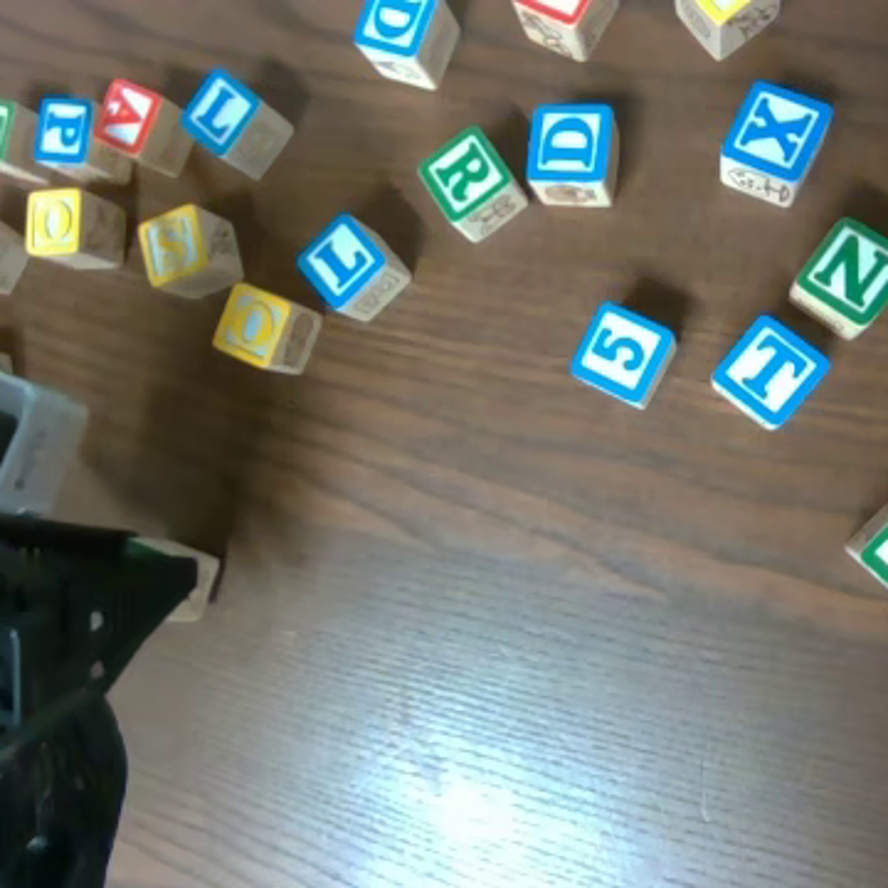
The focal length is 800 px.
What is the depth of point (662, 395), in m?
0.323
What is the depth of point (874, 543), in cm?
27.4
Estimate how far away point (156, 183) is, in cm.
39.0
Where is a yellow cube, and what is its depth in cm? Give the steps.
Location: (270, 329)
Endpoints: (222, 313), (309, 348)
Size in pixels = sqrt((309 - 222)**2 + (348 - 313)**2) = 94 px
Actual size ~ 3.9 cm
Depth = focal length * actual size / size in pixels = 800 * 3.9 / 94 = 33.2 cm
